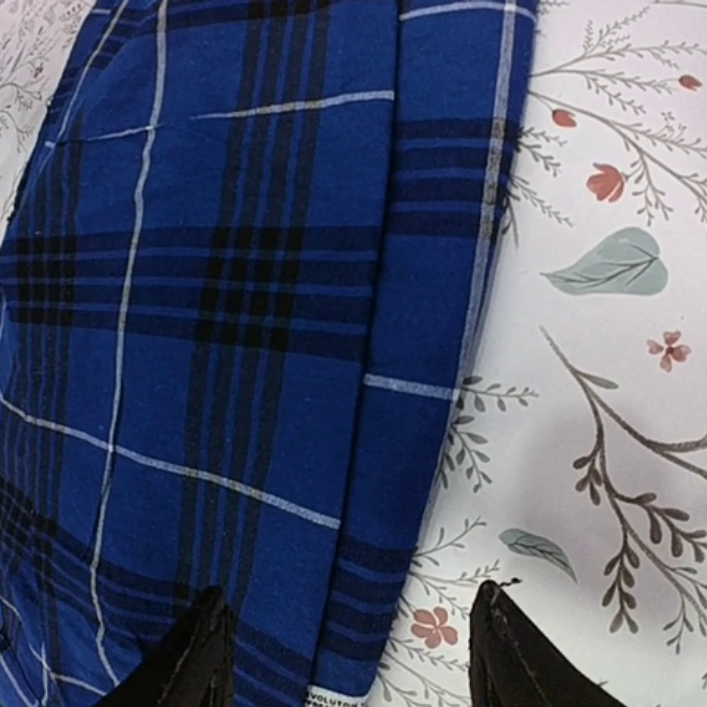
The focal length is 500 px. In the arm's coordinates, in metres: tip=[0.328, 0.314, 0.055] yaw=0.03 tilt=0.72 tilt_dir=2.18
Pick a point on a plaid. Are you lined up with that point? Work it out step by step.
Plaid: at (201, 383)
Going straight down, the gripper lands at: (410, 560)
Offset right in the image ~ -0.066 m
Offset up in the image ~ 0.051 m
Image right, in the arm's axes = (cos(yaw), sin(yaw)) = (cos(0.03), sin(0.03)) = (1.000, 0.030)
Image up, in the arm's axes = (-sin(yaw), cos(yaw)) = (-0.030, 1.000)
Move = offset right * image right + offset up * image up = -0.066 * (1.000, 0.030) + 0.051 * (-0.030, 1.000) = (-0.068, 0.049) m
Target = tip + move = (0.328, 0.314) + (-0.068, 0.049) = (0.260, 0.363) m
Distance to move = sqrt((-0.068)**2 + 0.049**2) = 0.084 m
Lined up (within 0.02 m)? 0.084 >= 0.02, so no
